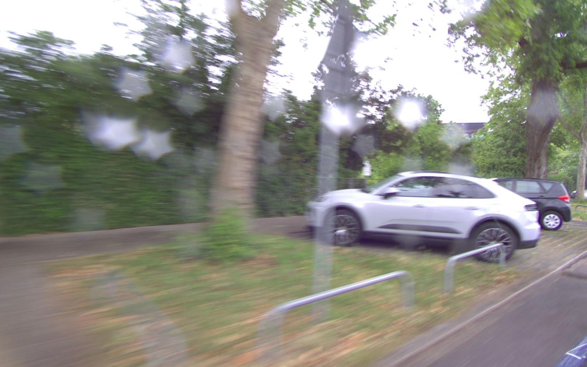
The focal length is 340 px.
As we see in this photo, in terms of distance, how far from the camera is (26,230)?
6988mm

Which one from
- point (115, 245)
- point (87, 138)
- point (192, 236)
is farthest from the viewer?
point (87, 138)

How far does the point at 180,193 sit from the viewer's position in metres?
8.83

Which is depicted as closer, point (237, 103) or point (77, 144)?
point (237, 103)

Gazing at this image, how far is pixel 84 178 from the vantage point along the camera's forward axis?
7.55 meters

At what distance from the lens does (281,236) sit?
22.9 feet

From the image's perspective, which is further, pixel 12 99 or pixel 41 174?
pixel 41 174

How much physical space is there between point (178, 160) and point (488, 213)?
7151 millimetres

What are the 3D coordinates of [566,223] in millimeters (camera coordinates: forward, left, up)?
(11830, -9656, -1361)

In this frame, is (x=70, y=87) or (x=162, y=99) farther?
(x=162, y=99)

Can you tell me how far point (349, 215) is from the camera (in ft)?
23.1

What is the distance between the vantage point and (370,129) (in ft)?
46.8

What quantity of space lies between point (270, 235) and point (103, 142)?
4422 mm

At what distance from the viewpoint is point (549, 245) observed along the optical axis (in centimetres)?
801

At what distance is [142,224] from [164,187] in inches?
38.8

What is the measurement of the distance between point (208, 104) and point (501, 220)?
24.1 feet

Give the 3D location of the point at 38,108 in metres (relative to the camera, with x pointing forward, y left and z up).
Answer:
(7.36, 5.37, 1.53)

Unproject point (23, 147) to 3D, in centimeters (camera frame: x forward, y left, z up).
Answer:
(693, 534, 69)

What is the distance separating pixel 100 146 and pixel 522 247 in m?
9.09

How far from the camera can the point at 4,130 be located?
686 centimetres

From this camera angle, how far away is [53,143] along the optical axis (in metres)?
7.27

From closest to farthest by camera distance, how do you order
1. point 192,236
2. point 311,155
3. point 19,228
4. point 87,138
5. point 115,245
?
point 192,236, point 115,245, point 19,228, point 87,138, point 311,155

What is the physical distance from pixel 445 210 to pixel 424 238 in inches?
26.6
